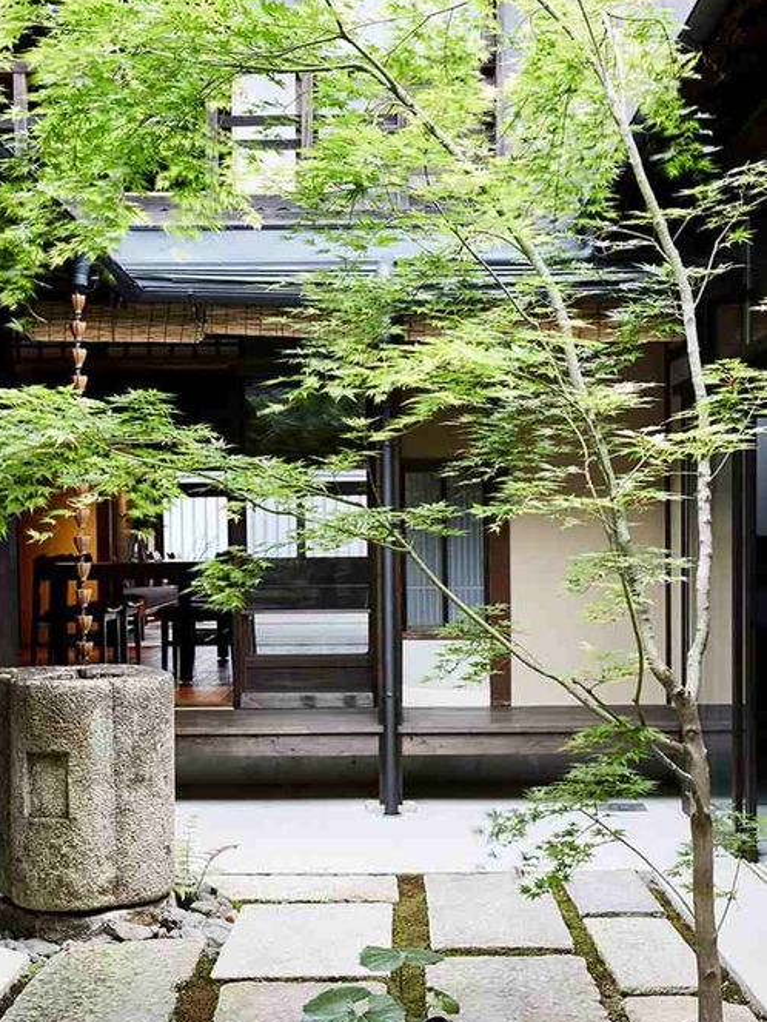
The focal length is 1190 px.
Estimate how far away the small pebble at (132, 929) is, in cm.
466.0
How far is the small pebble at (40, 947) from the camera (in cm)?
457.0
